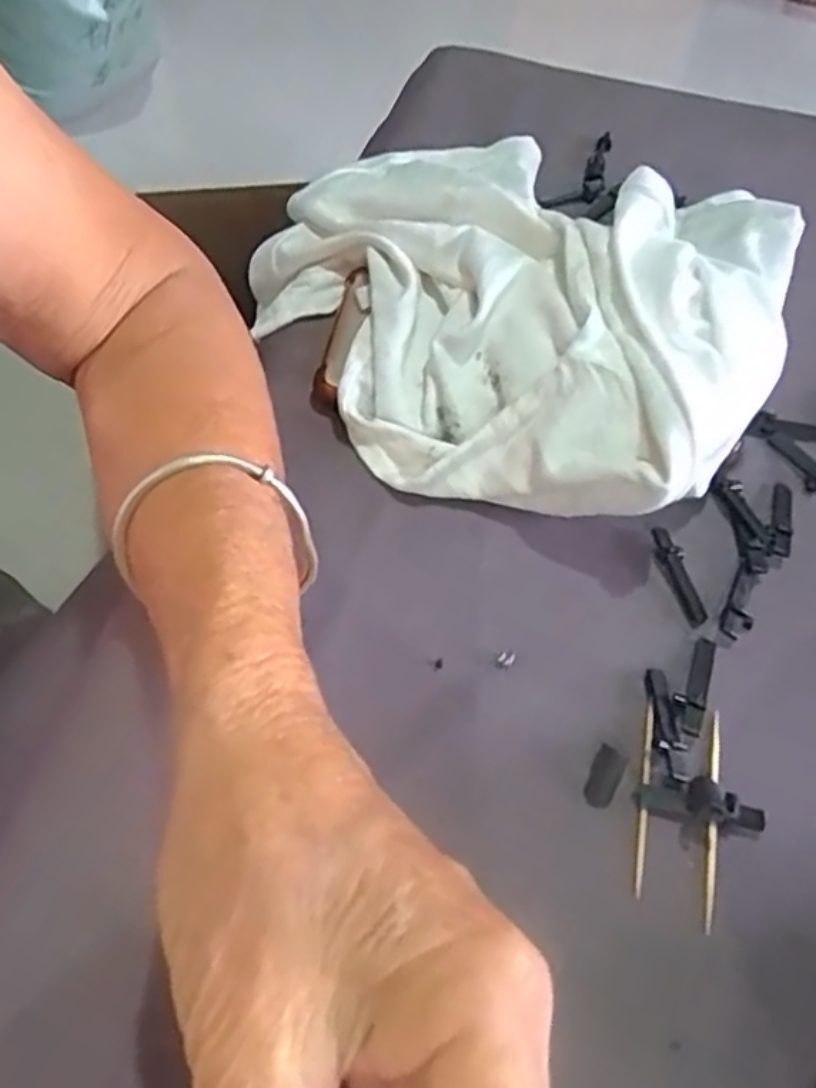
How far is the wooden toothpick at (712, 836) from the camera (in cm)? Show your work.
Edges: (715, 712), (708, 935)
True size ≈ 6.4 cm
Apparent size = √((715 - 708)² + (935 - 712)²) = 223 px
Focal length ≈ 830 px
Distance = focal length × true size / apparent size = 830 × 6.4 / 223 = 23.8 cm
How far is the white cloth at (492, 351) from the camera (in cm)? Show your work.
Edges: (253, 327), (786, 327)
True size ≈ 22.1 cm
Apparent size = 786 - 253 = 533 px
Distance = focal length × true size / apparent size = 830 × 22.1 / 533 = 34.4 cm
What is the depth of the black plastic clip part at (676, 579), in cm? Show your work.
Edges: (654, 527), (702, 627)
True size ≈ 3.8 cm
Apparent size = √((702 - 654)² + (627 - 527)²) = 111 px
Distance = focal length × true size / apparent size = 830 × 3.8 / 111 = 28.4 cm
